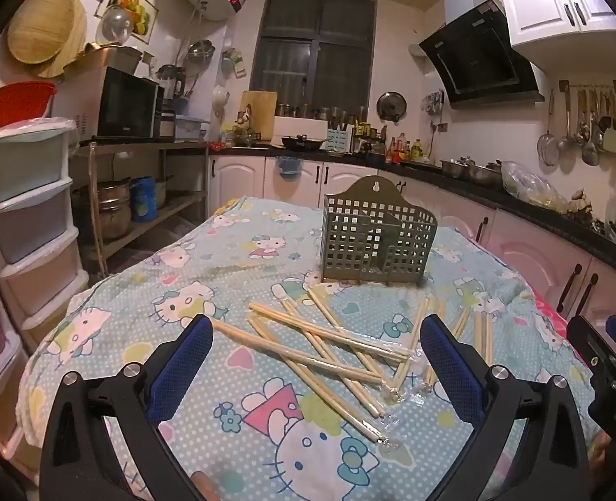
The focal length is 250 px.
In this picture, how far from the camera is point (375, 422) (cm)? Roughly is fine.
~16 cm.

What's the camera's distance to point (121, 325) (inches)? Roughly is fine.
~9 in.

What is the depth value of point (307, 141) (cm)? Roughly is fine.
~168 cm.

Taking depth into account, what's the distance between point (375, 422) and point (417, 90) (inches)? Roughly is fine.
~104 in.

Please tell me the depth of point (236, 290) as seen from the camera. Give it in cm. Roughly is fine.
~33 cm.

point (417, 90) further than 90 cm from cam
Yes.

